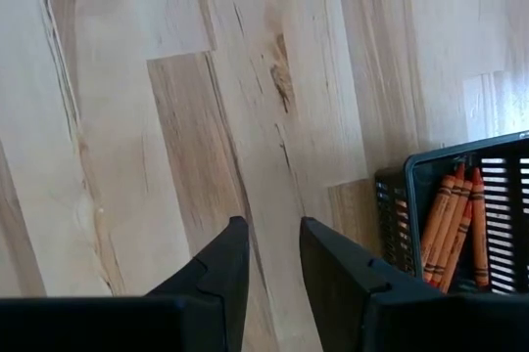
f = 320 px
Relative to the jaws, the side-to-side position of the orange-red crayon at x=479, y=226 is 16.3 cm right.
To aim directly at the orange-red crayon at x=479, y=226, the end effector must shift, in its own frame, down.
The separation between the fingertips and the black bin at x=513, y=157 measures 20.2 cm.
